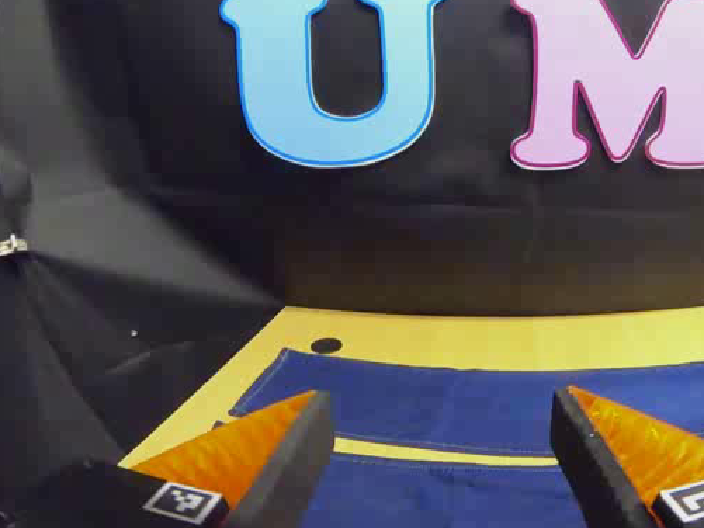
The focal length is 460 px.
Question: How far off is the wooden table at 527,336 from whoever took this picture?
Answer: 691mm.

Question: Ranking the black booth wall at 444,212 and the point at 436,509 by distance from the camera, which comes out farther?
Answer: The black booth wall at 444,212.

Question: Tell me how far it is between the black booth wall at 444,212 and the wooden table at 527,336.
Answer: 272mm.

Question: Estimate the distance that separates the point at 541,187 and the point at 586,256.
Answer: 156mm.

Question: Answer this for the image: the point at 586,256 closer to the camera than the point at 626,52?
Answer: Nope.

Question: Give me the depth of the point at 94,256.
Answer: 701mm.

